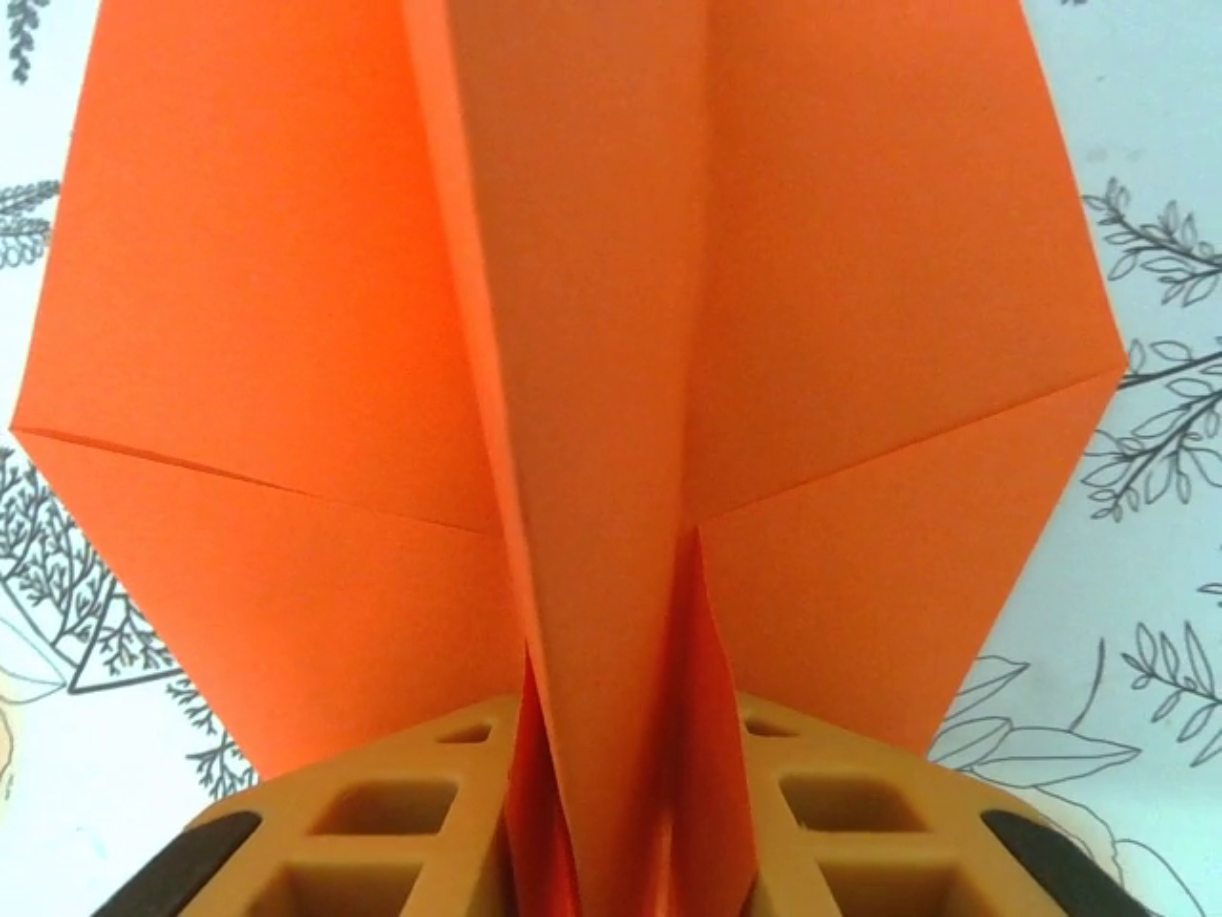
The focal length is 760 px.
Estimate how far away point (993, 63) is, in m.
0.081
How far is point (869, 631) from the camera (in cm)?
8.5
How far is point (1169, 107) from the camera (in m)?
0.084
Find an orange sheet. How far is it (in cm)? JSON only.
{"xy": [652, 352], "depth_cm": 7.6}
